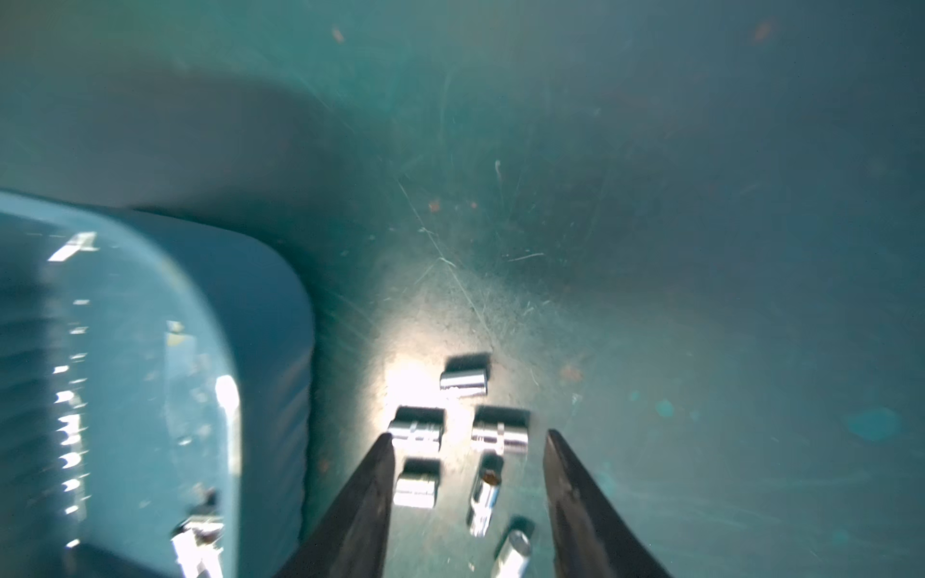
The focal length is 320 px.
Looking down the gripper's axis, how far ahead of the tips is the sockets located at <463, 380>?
5.1cm
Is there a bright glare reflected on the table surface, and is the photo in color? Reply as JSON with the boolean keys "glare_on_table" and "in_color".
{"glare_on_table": true, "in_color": true}
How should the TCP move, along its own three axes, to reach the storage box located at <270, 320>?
left: 6.9cm; up: 2.4cm; forward: 3.4cm
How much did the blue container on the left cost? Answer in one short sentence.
I can't tell its price from the photo.
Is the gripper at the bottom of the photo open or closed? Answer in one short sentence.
The gripper is open, with a gap between its two fingers.
